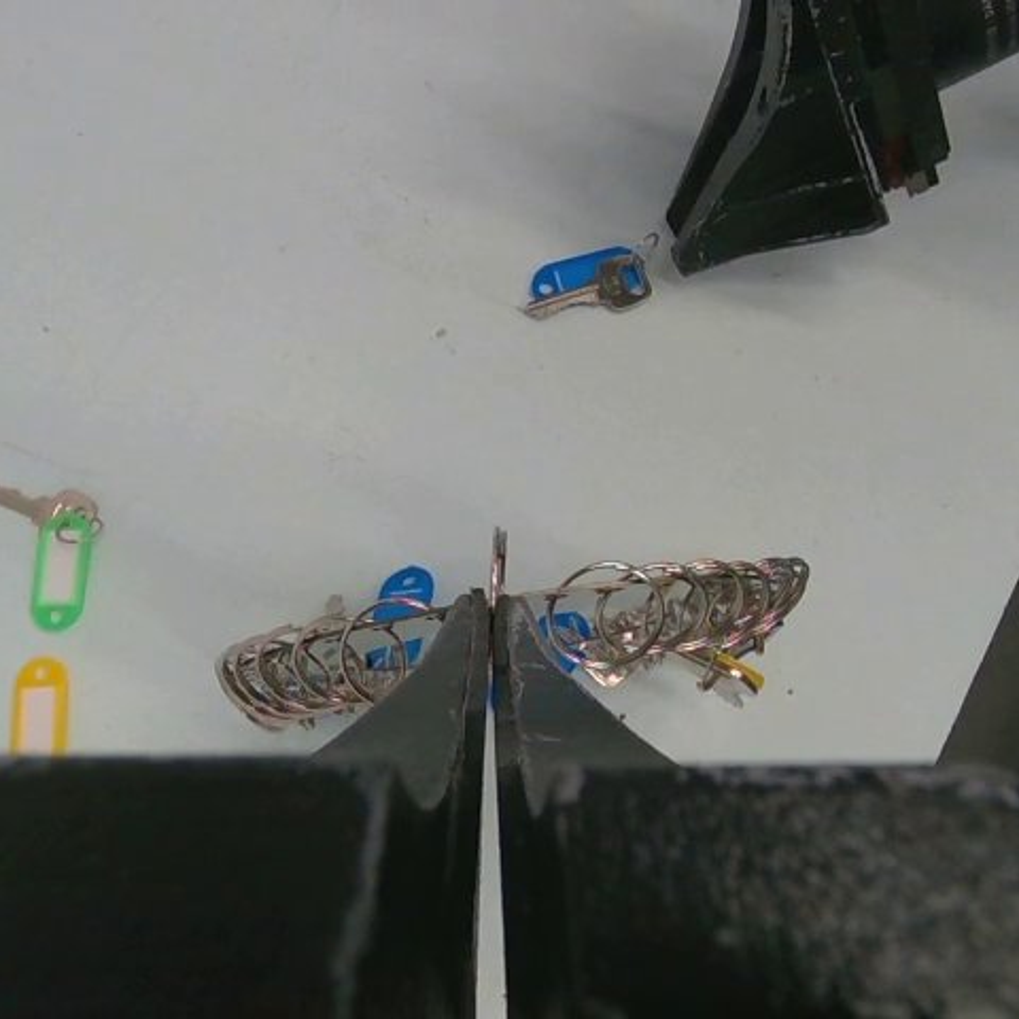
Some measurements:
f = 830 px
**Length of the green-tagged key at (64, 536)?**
5.0 centimetres, roughly.

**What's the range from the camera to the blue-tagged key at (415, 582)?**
32.7 centimetres from the camera.

